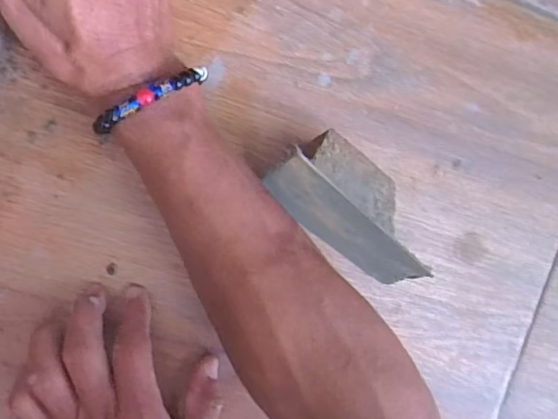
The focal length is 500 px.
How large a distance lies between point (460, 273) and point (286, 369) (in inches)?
6.00

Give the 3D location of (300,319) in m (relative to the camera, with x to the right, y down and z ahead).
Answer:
(0.010, 0.054, 0.249)

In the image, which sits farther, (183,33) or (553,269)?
(553,269)

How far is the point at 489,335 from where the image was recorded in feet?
1.134

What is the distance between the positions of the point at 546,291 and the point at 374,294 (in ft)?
0.407

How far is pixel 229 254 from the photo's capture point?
0.839 feet

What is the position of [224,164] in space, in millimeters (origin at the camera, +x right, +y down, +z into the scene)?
(-29, -24, 265)

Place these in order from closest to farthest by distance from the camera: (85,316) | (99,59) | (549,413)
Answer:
(99,59) → (85,316) → (549,413)

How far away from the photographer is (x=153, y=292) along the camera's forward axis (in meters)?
0.323

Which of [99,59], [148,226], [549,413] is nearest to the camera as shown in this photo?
[99,59]

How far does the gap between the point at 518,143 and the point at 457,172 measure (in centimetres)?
4.3

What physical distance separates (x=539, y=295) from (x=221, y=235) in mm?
234

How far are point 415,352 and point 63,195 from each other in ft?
0.825

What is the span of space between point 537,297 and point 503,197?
0.248ft

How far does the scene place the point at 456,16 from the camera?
0.323 m

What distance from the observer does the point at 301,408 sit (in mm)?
257

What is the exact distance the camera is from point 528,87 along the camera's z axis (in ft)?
1.079

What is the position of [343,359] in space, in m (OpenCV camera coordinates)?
(0.032, 0.074, 0.245)

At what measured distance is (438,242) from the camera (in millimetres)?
338

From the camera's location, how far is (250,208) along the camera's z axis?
0.863ft

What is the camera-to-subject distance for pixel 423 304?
341mm

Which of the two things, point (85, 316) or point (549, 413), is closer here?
point (85, 316)

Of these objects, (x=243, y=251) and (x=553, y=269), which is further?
(x=553, y=269)
